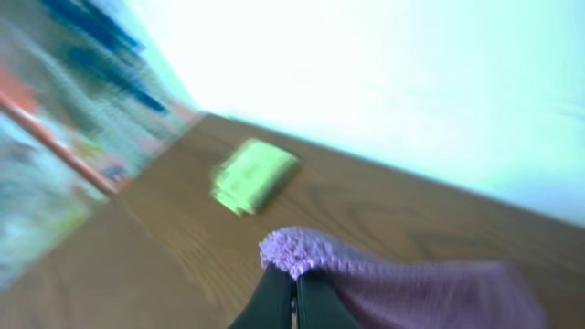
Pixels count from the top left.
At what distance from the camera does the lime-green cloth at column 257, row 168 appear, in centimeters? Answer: 58.0
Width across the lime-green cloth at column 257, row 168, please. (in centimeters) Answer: 15.4
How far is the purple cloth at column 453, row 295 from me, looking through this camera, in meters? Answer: 0.335
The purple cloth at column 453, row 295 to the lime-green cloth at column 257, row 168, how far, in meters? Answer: 0.378
